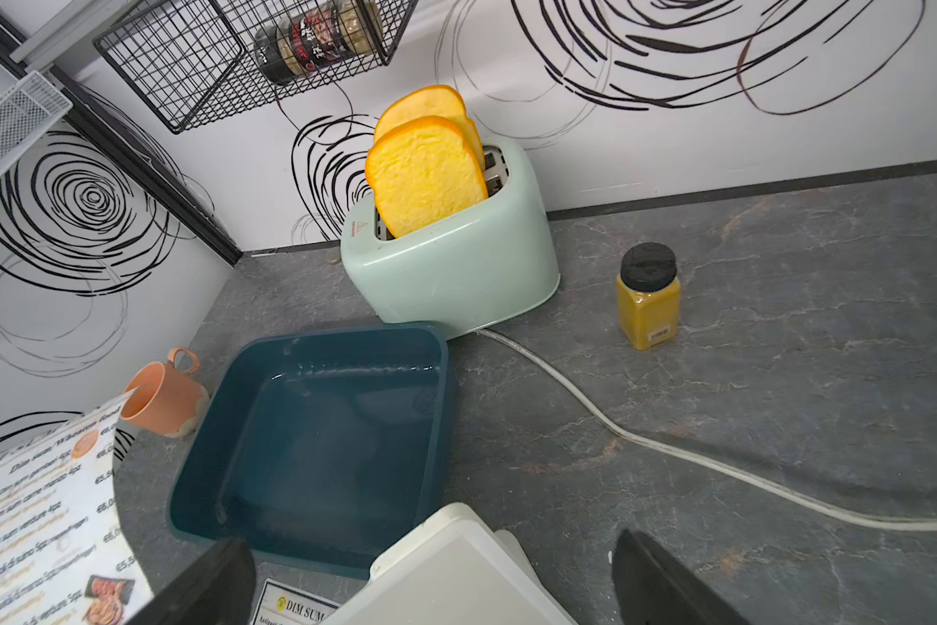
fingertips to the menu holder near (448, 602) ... 15 centimetres
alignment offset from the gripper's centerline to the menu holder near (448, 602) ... right: 1 centimetre and down: 14 centimetres
